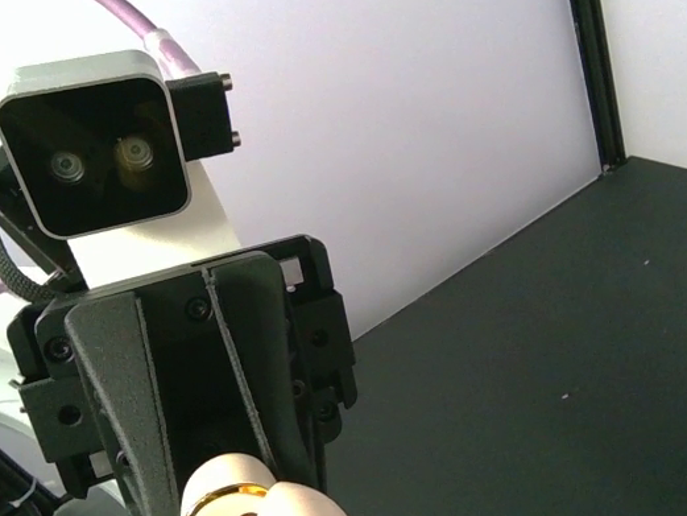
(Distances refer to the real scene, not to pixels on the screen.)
Please estimate how far point (525, 486) lies from point (260, 54). Tell me briefly.
The estimated distance from point (260, 54) to point (525, 486) is 21.9 inches.
Compared to point (525, 486), how much farther from the lens is point (463, 347)? Use a full sentence.
Subtracting the depth of point (525, 486) from that of point (463, 347) gives 7.1 inches.
Find the distance between point (463, 347) and point (600, 462). Use a full sentence.
The segment joining point (463, 347) and point (600, 462) has a length of 8.9 inches.
Find the distance between point (28, 174) and the camera. Tell me briefly.
In camera coordinates, point (28, 174) has a depth of 5.7 inches.
how far is it point (28, 174) to point (77, 139)
Tell me briefly.
Straight-line distance, point (28, 174) to point (77, 139): 0.6 inches.
